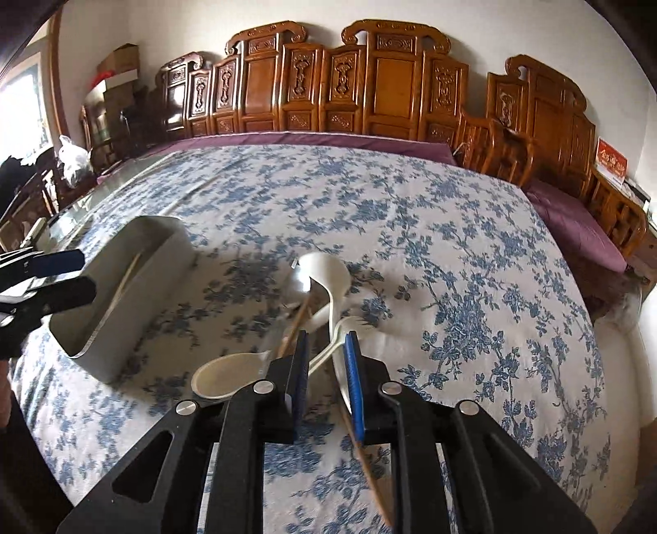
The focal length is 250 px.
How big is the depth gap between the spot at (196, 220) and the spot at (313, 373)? Roughly 6.4 in
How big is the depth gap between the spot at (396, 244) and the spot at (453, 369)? Roughly 4.5 in
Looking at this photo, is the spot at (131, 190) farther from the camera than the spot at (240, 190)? Yep
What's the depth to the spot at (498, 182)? Roughly 18.8 in
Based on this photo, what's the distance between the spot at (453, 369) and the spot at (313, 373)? Roughly 4.7 in
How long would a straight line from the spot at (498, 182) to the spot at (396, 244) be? Roughly 16.5 in
